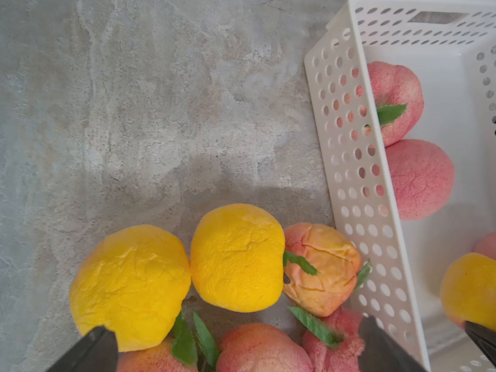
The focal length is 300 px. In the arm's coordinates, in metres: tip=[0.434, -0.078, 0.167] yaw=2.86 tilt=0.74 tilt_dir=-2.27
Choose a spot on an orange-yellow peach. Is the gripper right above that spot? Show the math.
Orange-yellow peach: at (319, 292)
Where the gripper would land: (187, 283)
Gap right in the picture ≈ 0.100 m
Gap up in the picture ≈ -0.014 m
Picture right, in the arm's axes = (cos(yaw), sin(yaw)) = (cos(2.86), sin(2.86)) = (-0.961, 0.278)
Picture up, in the arm's axes = (-sin(yaw), cos(yaw)) = (-0.278, -0.961)
Move = gap right · picture right + gap up · picture up = 0.100 · (-0.961, 0.278) + (-0.014) · (-0.278, -0.961) = (-0.092, 0.041) m
Goal = tip + move = (0.434, -0.078) + (-0.092, 0.041) = (0.342, -0.037) m
Distance to move = √((-0.092)² + 0.041²) = 0.101 m
Lined up (within 0.02 m)? 0.101 ≥ 0.02, so no
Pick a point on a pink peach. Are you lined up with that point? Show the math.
Pink peach: at (394, 82)
Where the gripper would land: (187, 283)
Gap right in the picture ≈ 0.164 m
Gap up in the picture ≈ 0.139 m
Picture right, in the arm's axes = (cos(yaw), sin(yaw)) = (cos(2.86), sin(2.86)) = (-0.961, 0.278)
Picture up, in the arm's axes = (-sin(yaw), cos(yaw)) = (-0.278, -0.961)
Move = gap right · picture right + gap up · picture up = 0.164 · (-0.961, 0.278) + 0.139 · (-0.278, -0.961) = (-0.196, -0.088) m
Goal = tip + move = (0.434, -0.078) + (-0.196, -0.088) = (0.238, -0.166) m
Distance to move = √((-0.196)² + (-0.088)²) = 0.215 m
Lined up (within 0.02 m)? 0.215 ≥ 0.02, so no
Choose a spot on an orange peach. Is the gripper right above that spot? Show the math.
Orange peach: at (262, 368)
Where the gripper would land: (187, 283)
Gap right in the picture ≈ 0.048 m
Gap up in the picture ≈ -0.050 m
Picture right, in the arm's axes = (cos(yaw), sin(yaw)) = (cos(2.86), sin(2.86)) = (-0.961, 0.278)
Picture up, in the arm's axes = (-sin(yaw), cos(yaw)) = (-0.278, -0.961)
Move = gap right · picture right + gap up · picture up = 0.048 · (-0.961, 0.278) + (-0.050) · (-0.278, -0.961) = (-0.032, 0.061) m
Goal = tip + move = (0.434, -0.078) + (-0.032, 0.061) = (0.402, -0.017) m
Distance to move = √((-0.032)² + 0.061²) = 0.069 m
Lined up (within 0.02 m)? 0.069 ≥ 0.02, so no
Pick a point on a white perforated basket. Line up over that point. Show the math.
White perforated basket: at (482, 60)
Where the gripper would land: (187, 283)
Gap right in the picture ≈ 0.345 m
Gap up in the picture ≈ 0.209 m
Picture right, in the arm's axes = (cos(yaw), sin(yaw)) = (cos(2.86), sin(2.86)) = (-0.961, 0.278)
Picture up, in the arm's axes = (-sin(yaw), cos(yaw)) = (-0.278, -0.961)
Move = gap right · picture right + gap up · picture up = 0.345 · (-0.961, 0.278) + 0.209 · (-0.278, -0.961) = (-0.390, -0.105) m
Goal = tip + move = (0.434, -0.078) + (-0.390, -0.105) = (0.044, -0.183) m
Distance to move = √((-0.390)² + (-0.105)²) = 0.404 m
Lined up already (within 0.02 m)? 0.404 ≥ 0.02, so no
